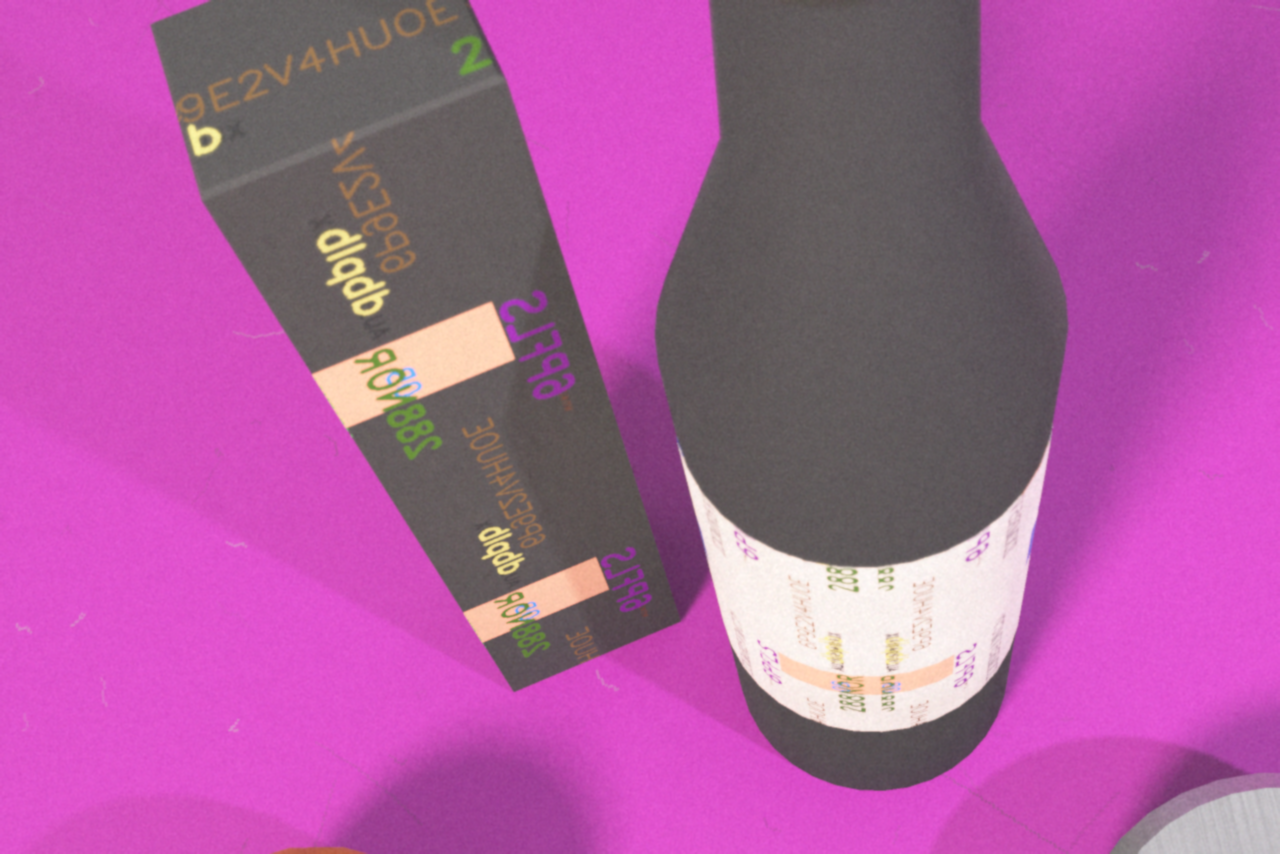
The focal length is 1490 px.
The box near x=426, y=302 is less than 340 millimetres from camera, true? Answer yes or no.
Yes
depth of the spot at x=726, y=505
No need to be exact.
225 millimetres
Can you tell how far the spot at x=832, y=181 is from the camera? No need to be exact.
168 millimetres
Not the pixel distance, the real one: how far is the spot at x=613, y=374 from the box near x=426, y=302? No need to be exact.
165 millimetres
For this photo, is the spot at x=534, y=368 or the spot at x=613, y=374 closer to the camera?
The spot at x=534, y=368
